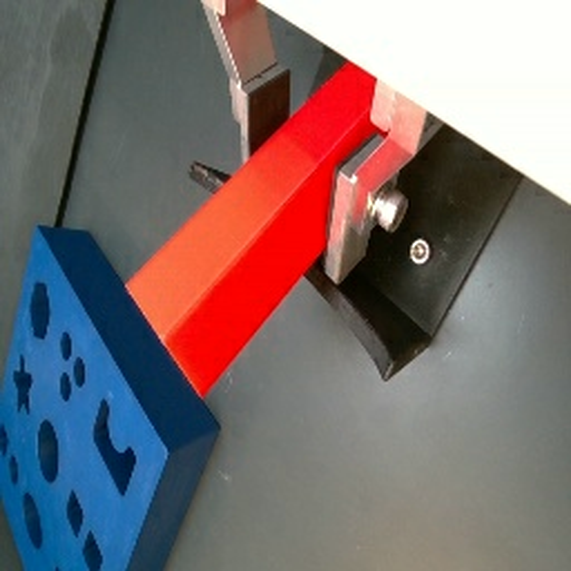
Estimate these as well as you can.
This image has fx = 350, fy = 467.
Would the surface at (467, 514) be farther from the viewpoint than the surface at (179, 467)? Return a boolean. false
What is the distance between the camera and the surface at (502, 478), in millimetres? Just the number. 165
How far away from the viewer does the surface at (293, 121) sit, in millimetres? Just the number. 141
